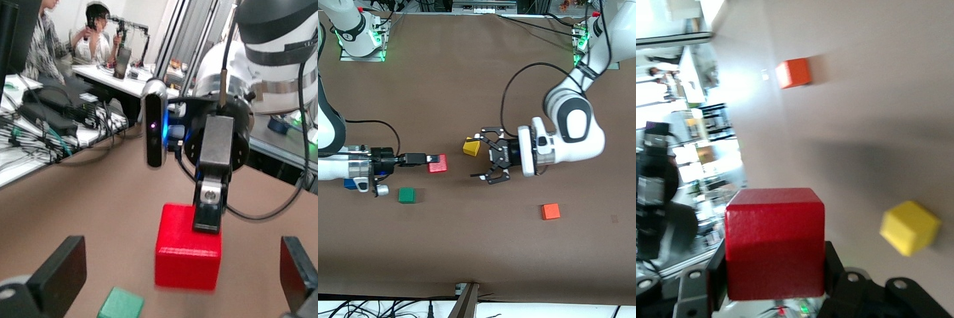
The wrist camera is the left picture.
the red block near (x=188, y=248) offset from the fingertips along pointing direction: 5 in.
